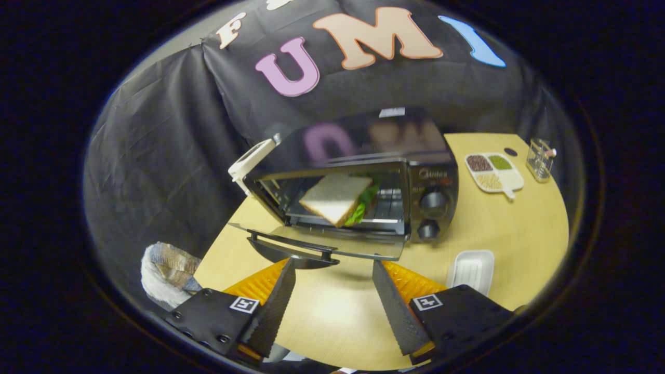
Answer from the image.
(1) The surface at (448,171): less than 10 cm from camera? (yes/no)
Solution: No
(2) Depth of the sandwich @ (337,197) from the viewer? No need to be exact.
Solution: 27 cm
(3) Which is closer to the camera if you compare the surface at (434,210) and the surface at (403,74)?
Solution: The surface at (434,210)
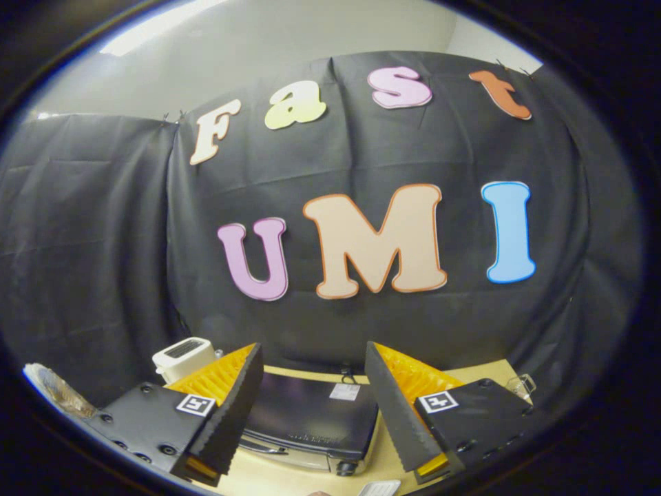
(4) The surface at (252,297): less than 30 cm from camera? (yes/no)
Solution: No
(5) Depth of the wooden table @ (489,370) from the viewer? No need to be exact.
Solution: 46 cm
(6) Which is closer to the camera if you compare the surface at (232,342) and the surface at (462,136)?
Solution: The surface at (462,136)
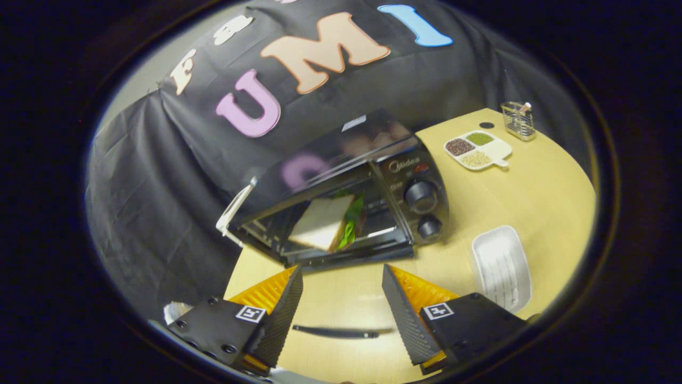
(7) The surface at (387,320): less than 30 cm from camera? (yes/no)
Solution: Yes
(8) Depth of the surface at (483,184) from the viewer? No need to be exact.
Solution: 26 cm
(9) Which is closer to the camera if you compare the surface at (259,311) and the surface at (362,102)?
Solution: The surface at (259,311)
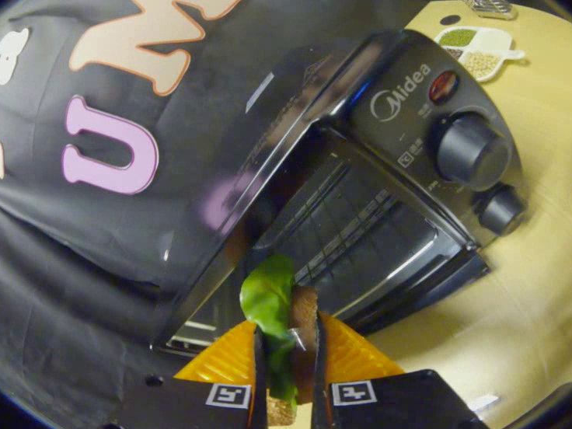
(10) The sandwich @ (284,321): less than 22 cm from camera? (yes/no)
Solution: Yes
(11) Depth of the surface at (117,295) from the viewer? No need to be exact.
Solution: 72 cm
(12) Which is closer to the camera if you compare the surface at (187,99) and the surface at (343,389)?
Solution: The surface at (343,389)
